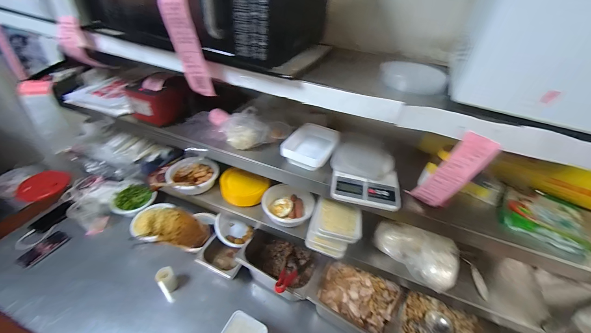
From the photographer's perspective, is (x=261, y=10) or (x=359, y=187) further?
(x=359, y=187)

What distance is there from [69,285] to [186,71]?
32.50 inches

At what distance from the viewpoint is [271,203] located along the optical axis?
872 mm

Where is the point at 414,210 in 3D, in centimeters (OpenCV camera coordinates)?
(29.7, 11.1, 61.9)

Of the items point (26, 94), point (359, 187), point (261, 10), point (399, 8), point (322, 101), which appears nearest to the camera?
point (261, 10)

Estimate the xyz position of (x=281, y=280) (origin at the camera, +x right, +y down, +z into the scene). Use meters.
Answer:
(-0.042, 0.333, 0.726)

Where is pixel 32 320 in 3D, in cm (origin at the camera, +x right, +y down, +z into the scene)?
(-76.2, 44.4, 71.8)

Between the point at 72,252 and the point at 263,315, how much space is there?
71.6cm

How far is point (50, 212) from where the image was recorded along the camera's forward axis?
96.3cm

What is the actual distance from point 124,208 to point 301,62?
3.093 ft

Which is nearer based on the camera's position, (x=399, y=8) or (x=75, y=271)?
(x=399, y=8)

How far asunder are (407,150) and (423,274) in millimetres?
339

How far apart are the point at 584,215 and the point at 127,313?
1321 millimetres

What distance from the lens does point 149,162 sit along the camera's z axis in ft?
2.996

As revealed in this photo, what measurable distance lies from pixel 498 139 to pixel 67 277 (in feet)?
4.023

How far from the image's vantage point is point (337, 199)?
22.53 inches

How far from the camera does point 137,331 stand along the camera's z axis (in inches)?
29.98

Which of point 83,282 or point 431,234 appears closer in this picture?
point 431,234

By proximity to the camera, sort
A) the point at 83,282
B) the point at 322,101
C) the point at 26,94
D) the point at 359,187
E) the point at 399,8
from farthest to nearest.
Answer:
1. the point at 83,282
2. the point at 26,94
3. the point at 399,8
4. the point at 359,187
5. the point at 322,101

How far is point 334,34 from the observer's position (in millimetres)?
698

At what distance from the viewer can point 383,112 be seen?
1.479 ft

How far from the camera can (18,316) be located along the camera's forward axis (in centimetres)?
70.9

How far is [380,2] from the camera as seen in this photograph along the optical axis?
65.7 cm
